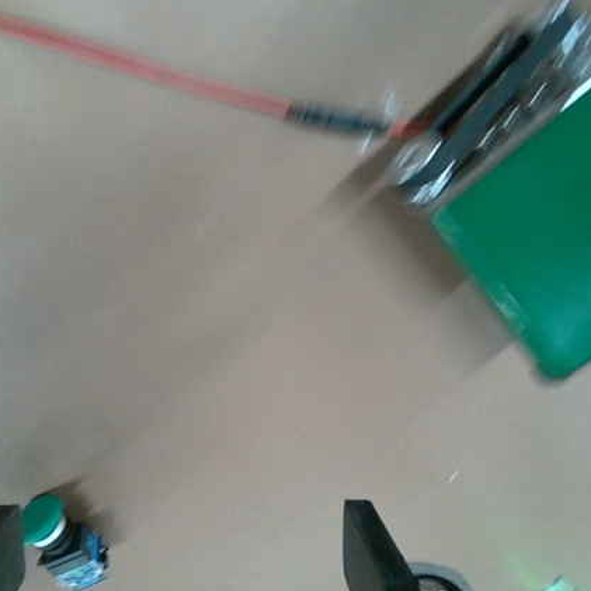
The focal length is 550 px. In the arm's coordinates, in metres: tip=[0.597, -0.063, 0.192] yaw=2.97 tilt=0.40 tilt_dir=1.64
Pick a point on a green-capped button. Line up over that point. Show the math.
Green-capped button: pixel (42, 513)
Where the gripper would land: (170, 265)
Offset right in the picture ≈ -0.104 m
Offset up in the picture ≈ -0.178 m
Picture right, in the arm's axes = (cos(yaw), sin(yaw)) = (cos(2.97), sin(2.97)) = (-0.985, 0.171)
Picture up, in the arm's axes = (-sin(yaw), cos(yaw)) = (-0.171, -0.985)
Move = offset right × picture right + offset up × picture up = -0.104 × (-0.985, 0.171) + (-0.178) × (-0.171, -0.985) = (0.133, 0.158) m
Goal = tip + move = (0.597, -0.063) + (0.133, 0.158) = (0.730, 0.095) m
Distance to move = √(0.133² + 0.158²) = 0.207 m
Lined up before moving (within 0.02 m)? 0.207 ≥ 0.02, so no
